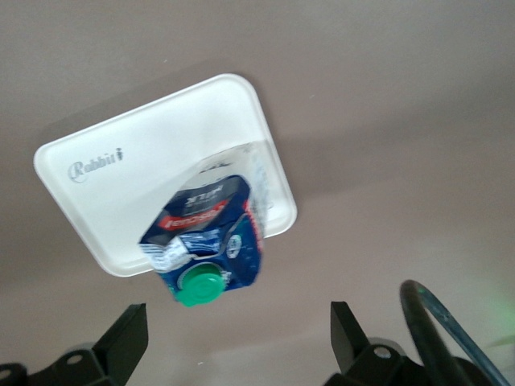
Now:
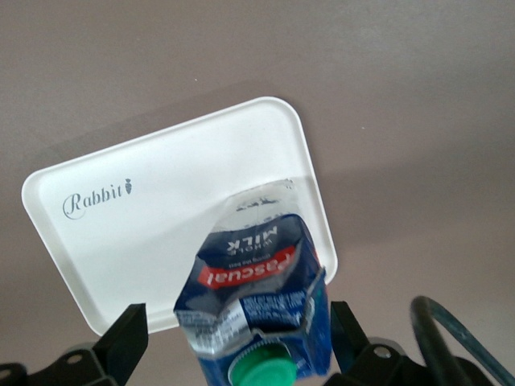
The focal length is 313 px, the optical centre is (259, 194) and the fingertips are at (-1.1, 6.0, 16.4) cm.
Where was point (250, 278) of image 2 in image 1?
[195, 222]
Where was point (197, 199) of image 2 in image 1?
[176, 163]
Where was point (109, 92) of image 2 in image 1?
[94, 75]
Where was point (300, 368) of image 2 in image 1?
[227, 280]
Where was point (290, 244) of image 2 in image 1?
[224, 198]
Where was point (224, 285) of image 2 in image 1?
[177, 228]
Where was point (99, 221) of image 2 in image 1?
[99, 183]
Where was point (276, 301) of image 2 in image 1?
[201, 236]
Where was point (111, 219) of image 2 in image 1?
[109, 182]
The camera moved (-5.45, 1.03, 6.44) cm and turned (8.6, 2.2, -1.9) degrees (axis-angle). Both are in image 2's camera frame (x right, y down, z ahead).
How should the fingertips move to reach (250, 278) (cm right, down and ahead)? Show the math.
In image 1: (195, 222)
Lens distortion: small
Corrected for the turn = (195, 222) rotated by (-8.6, -2.2, 1.9) degrees = (179, 268)
Shift in x = 179 - 250 = -71 px
Pixels from centre = 179 - 259 = -80 px
Depth = (focal length * move right - pixels from centre * move ahead) / shift = (313 * (-5.45) - (-80) * 6.44) / (-71) = (-1705.85 - (-515.2)) / (-71) = -1190.65 / (-71) = 16.8 cm
Right of the camera = (x - centre x) * depth / focal length = (250 - 259) * 16.8 / 313 = -0.5 cm
Down from the camera = (y - centre y) * depth / focal length = (278 - 194) * 16.8 / 313 = 4.5 cm
Offset = (right, down, depth) - fingertips = (-0.5, 4.5, 16.8) - (-1.1, 6.0, 16.4) = (0.6, -1.5, 0.4) cm
Between the fingers? maybe
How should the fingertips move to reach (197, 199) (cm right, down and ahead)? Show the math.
In image 1: (176, 163)
Lens distortion: small
Corrected for the turn = (176, 163) rotated by (-8.6, -2.2, 1.9) degrees = (164, 207)
Shift in x = 164 - 197 = -33 px
Pixels from centre = 164 - 259 = -95 px
Depth = (focal length * move right - pixels from centre * move ahead) / shift = (313 * (-5.45) - (-95) * 6.44) / (-33) = (-1705.85 - (-611.8)) / (-33) = -1094.05 / (-33) = 33.2 cm
Right of the camera = (x - centre x) * depth / focal length = (197 - 259) * 33.2 / 313 = -6.6 cm
Down from the camera = (y - centre y) * depth / focal length = (199 - 194) * 33.2 / 313 = 0.5 cm
Offset = (right, down, depth) - fingertips = (-6.6, 0.5, 33.2) - (-1.1, 6.0, 16.4) = (-5.5, -5.5, 16.8) cm
Between the fingers? no
